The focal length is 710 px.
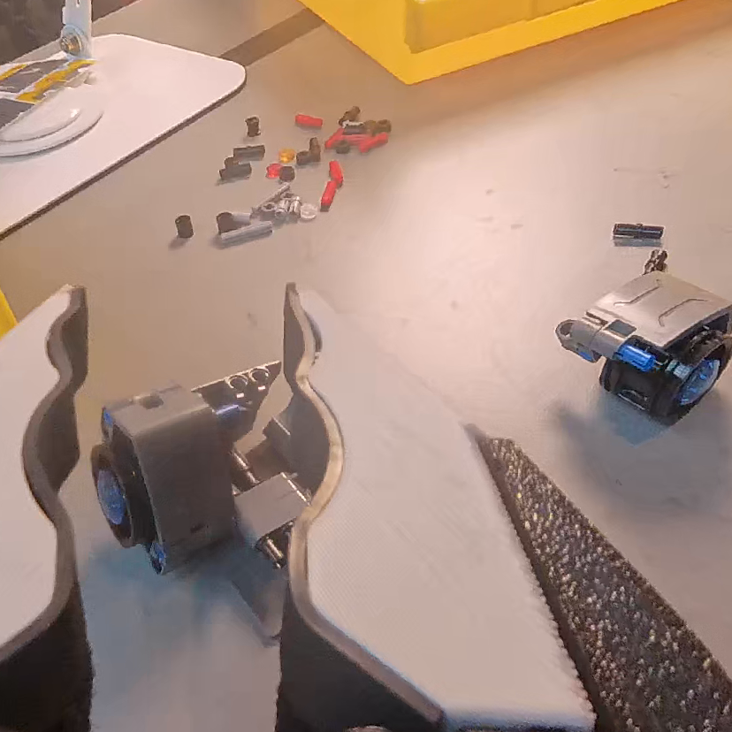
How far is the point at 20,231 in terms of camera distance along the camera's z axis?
0.330m

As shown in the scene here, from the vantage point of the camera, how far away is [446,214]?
1.059 ft

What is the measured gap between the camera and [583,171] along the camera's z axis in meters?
0.340

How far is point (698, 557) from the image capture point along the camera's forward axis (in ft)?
0.697

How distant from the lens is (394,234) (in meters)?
0.315

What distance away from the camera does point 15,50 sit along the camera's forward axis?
6.433ft

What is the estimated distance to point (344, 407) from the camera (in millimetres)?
103
